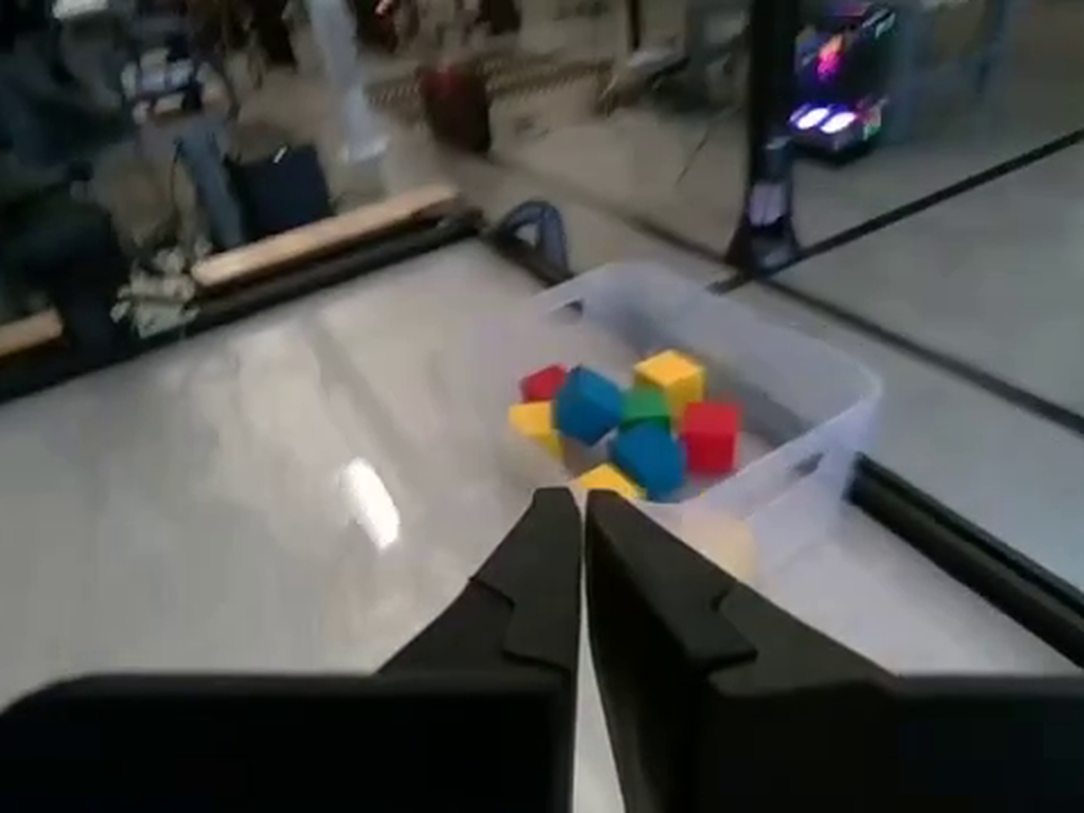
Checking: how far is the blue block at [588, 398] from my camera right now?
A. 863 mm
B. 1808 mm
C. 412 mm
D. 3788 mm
C
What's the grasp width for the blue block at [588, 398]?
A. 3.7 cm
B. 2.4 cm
A
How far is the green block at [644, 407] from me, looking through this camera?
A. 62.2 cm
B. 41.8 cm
B
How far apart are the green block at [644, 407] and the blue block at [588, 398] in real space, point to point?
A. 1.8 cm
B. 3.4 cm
B
